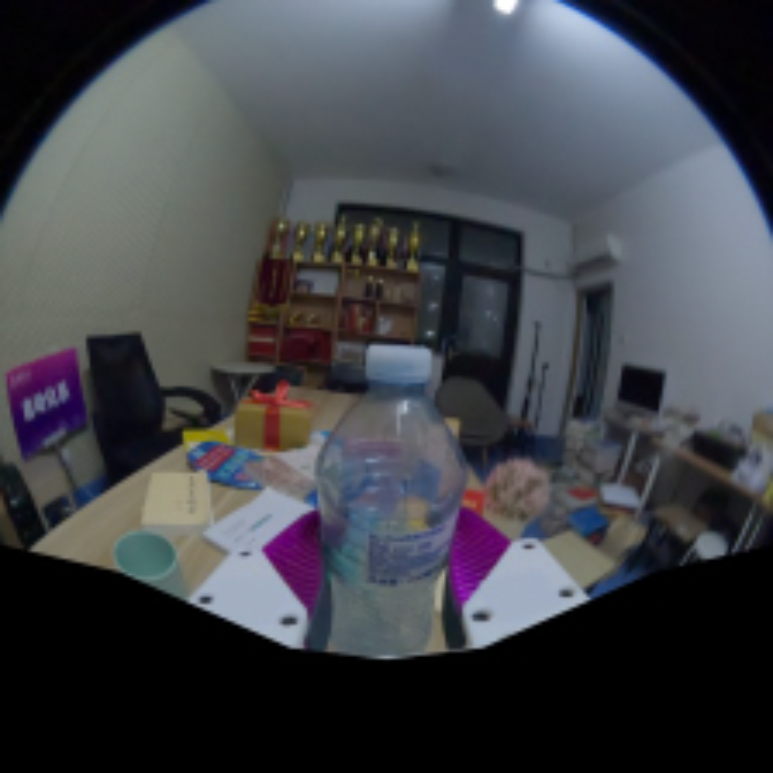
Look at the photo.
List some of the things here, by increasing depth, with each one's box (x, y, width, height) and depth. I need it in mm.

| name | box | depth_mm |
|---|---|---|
| beige book | [141, 473, 73, 62] | 393 |
| pink flower bouquet | [487, 459, 62, 62] | 432 |
| white booklet | [204, 487, 110, 65] | 459 |
| gold gift box | [235, 400, 76, 52] | 711 |
| gold trophy | [293, 221, 18, 41] | 2970 |
| gold trophy | [269, 217, 21, 42] | 2984 |
| wooden bookshelf | [248, 262, 173, 107] | 3041 |

